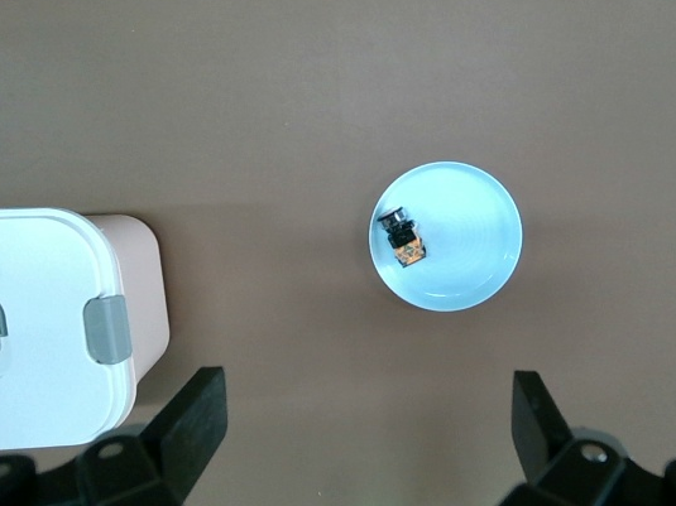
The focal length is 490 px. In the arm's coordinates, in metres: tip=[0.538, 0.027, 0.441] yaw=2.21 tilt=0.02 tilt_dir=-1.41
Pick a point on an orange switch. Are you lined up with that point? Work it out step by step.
Orange switch: at (404, 240)
Where the gripper would land: (401, 218)
Gap right in the image ≈ 0.004 m
Gap up in the image ≈ -0.024 m
Image right, in the arm's axes = (cos(yaw), sin(yaw)) = (cos(2.21), sin(2.21)) = (-0.597, 0.803)
Image up, in the arm's axes = (-sin(yaw), cos(yaw)) = (-0.803, -0.597)
Move = gap right * image right + gap up * image up = 0.004 * (-0.597, 0.803) + (-0.024) * (-0.803, -0.597) = (0.017, 0.018) m
New position = tip + move = (0.538, 0.027) + (0.017, 0.018) = (0.555, 0.045) m
Length of the move = sqrt(0.017^2 + 0.018^2) = 0.025 m
Lined up (within 0.02 m)? 0.025 >= 0.02, so no
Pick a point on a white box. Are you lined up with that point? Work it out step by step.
White box: at (49, 317)
Where the gripper would land: (401, 218)
Gap right in the image ≈ -0.331 m
Gap up in the image ≈ -0.073 m
Image right, in the arm's axes = (cos(yaw), sin(yaw)) = (cos(2.21), sin(2.21)) = (-0.597, 0.803)
Image up, in the arm's axes = (-sin(yaw), cos(yaw)) = (-0.803, -0.597)
Move = gap right * image right + gap up * image up = -0.331 * (-0.597, 0.803) + (-0.073) * (-0.803, -0.597) = (0.256, -0.222) m
New position = tip + move = (0.538, 0.027) + (0.256, -0.222) = (0.794, -0.195) m
Length of the move = sqrt(0.256^2 + (-0.222)^2) = 0.339 m
Lined up (within 0.02 m)? 0.339 >= 0.02, so no
